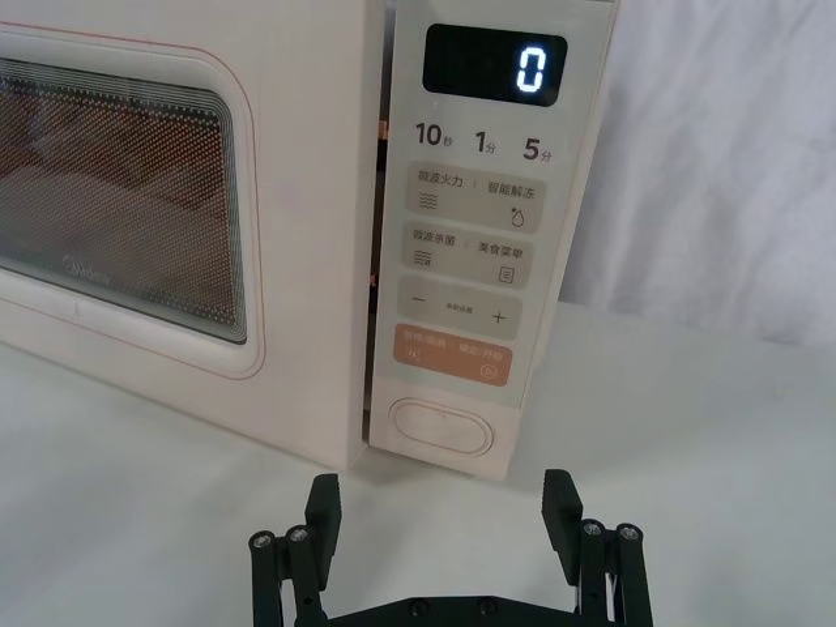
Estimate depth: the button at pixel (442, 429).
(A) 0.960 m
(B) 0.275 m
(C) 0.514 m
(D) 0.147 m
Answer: (B)
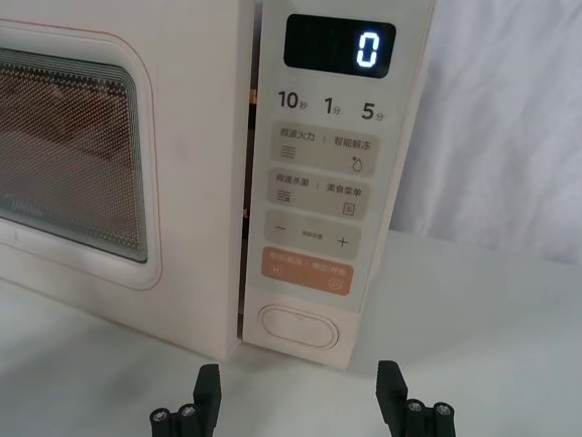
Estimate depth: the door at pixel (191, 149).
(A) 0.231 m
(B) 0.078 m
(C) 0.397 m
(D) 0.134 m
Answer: (A)
